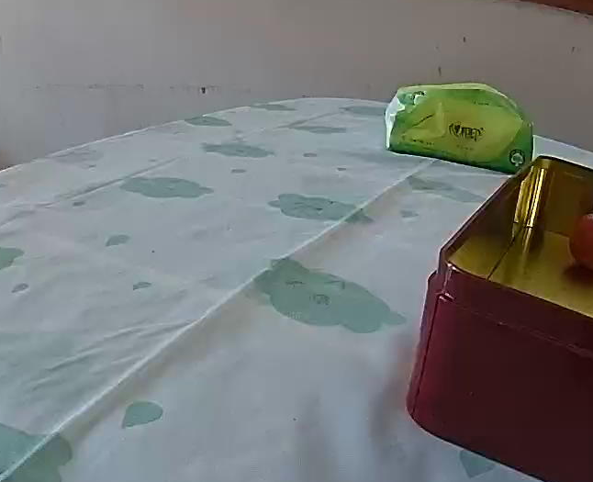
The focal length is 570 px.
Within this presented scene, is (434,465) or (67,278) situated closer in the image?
(434,465)

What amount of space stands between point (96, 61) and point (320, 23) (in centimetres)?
63.3

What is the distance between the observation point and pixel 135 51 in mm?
1298

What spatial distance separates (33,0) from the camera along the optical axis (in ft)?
4.649

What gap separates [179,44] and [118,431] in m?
1.216

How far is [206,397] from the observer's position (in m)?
0.165

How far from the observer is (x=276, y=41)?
1116 mm

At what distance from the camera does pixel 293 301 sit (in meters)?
0.226

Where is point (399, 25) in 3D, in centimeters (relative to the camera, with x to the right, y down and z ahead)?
(19.1, -40.8, 98.5)

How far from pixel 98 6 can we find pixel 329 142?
107.2cm

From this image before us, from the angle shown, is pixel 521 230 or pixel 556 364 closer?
pixel 556 364

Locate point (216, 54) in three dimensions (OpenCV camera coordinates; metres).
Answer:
(-0.164, -0.418, 1.194)

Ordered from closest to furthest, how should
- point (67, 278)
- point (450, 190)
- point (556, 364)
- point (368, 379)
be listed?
point (556, 364) < point (368, 379) < point (67, 278) < point (450, 190)

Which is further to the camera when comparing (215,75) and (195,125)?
(215,75)

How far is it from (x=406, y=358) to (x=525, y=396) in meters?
0.061

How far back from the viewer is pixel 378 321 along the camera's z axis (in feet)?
0.709

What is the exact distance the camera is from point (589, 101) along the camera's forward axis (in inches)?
33.56

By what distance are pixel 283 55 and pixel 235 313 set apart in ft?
3.260

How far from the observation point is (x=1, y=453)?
0.443 feet

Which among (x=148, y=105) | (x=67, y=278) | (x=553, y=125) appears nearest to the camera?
(x=67, y=278)

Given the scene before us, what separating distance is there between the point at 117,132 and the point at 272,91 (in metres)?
0.470

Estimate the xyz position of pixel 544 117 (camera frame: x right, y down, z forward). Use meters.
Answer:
(0.422, -0.235, 0.899)

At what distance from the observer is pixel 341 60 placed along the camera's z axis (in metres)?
1.062
